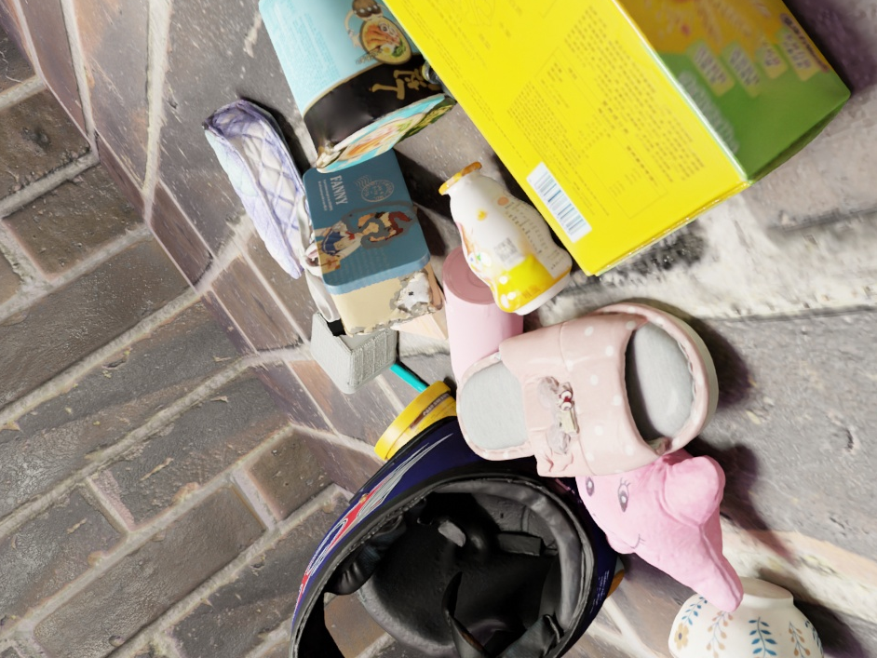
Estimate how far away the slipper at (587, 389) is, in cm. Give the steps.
Opposite edges: (464, 438), (712, 358)
Physical size across the view: about 19.0 cm
Size in pixels = sqrt((712 - 464)^2 + (438 - 358)^2) = 261 px
Focal length: about 850 px
Depth = focal length * physical size / size in pixels = 850 * 19.0 / 261 = 61.9 cm
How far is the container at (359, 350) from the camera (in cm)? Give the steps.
Opposite edges: (309, 351), (398, 351)
Physical size across the view: about 11.3 cm
Size in pixels = 398 - 309 = 89 px
Depth = focal length * physical size / size in pixels = 850 * 11.3 / 89 = 107.9 cm
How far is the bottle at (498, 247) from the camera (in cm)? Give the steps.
Opposite edges: (455, 173), (550, 299)
Physical size across the view: about 11.2 cm
Size in pixels = sqrt((550 - 455)^2 + (299 - 173)^2) = 158 px
Depth = focal length * physical size / size in pixels = 850 * 11.2 / 158 = 60.3 cm
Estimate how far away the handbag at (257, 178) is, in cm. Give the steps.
Opposite edges: (214, 112), (302, 275)
Physical size across the view: about 21.8 cm
Size in pixels = sqrt((302 - 214)^2 + (275 - 112)^2) = 185 px
Depth = focal length * physical size / size in pixels = 850 * 21.8 / 185 = 100.2 cm
